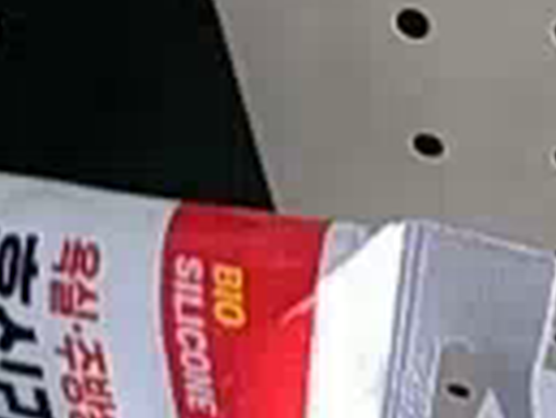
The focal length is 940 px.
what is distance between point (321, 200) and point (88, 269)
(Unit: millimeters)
101 mm

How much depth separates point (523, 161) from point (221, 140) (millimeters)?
30 mm

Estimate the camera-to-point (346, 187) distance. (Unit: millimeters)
208 mm

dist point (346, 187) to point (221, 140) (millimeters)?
31 mm

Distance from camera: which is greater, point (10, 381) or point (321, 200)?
point (321, 200)

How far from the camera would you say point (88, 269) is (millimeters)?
118 mm

